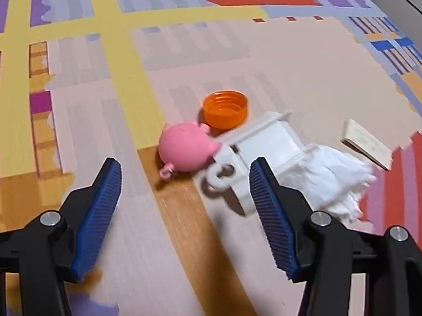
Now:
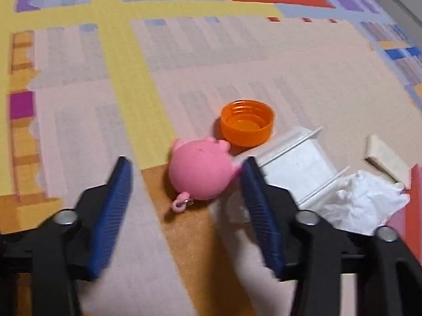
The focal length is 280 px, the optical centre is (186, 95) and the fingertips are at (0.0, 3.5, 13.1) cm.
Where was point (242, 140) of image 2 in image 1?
[220, 123]
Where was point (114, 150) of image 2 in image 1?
[115, 136]
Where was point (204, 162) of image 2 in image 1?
[185, 140]
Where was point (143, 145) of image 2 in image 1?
[139, 131]
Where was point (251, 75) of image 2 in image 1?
[234, 71]
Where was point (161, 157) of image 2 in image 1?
[154, 140]
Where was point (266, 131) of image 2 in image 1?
[240, 115]
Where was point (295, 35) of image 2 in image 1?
[279, 33]
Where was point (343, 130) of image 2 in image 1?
[320, 116]
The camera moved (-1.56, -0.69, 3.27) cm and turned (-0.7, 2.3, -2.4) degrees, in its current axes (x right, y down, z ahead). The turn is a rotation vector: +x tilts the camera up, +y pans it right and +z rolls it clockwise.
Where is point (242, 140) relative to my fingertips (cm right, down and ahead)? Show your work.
In image 1: (220, 123)
Lens distortion: small
With the camera's turn undone = (220, 123) rotated by (0.7, -2.3, 2.4) degrees = (207, 121)
Disparity in x = 207 - 242 = -35 px
Pixels from centre = 207 - 186 = 21 px
Depth = (focal length × move right - pixels from centre × move ahead) / disparity = (280 × (-1.56) - 21 × 3.27) / (-35) = (-436.8 - 68.67) / (-35) = -505.47 / (-35) = 14.4 cm
Right of the camera = (x - centre x) × depth / focal length = (242 - 186) × 14.4 / 280 = 2.9 cm
Down from the camera = (y - centre y) × depth / focal length = (140 - 95) × 14.4 / 280 = 2.3 cm
From the fingertips = (right, down, depth) - fingertips = (2.9, 2.3, 14.4) - (0.0, 3.5, 13.1) = (2.9, -1.2, 1.3) cm
If I closed now, would that point be between the fingertips? no
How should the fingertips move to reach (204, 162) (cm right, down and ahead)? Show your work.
In image 1: (185, 140)
Lens distortion: small
With the camera's turn undone = (185, 140) rotated by (0.7, -2.3, 2.4) degrees = (172, 136)
Disparity in x = 172 - 204 = -32 px
Pixels from centre = 172 - 186 = -14 px
Depth = (focal length × move right - pixels from centre × move ahead) / disparity = (280 × (-1.56) - (-14) × 3.27) / (-32) = (-436.8 - (-45.78)) / (-32) = -391.02 / (-32) = 12.2 cm
Right of the camera = (x - centre x) × depth / focal length = (204 - 186) × 12.2 / 280 = 0.8 cm
Down from the camera = (y - centre y) × depth / focal length = (162 - 95) × 12.2 / 280 = 2.9 cm
From the fingertips = (right, down, depth) - fingertips = (0.8, 2.9, 12.2) - (0.0, 3.5, 13.1) = (0.8, -0.6, -0.9) cm
If I closed now, would that point be between the fingertips? yes
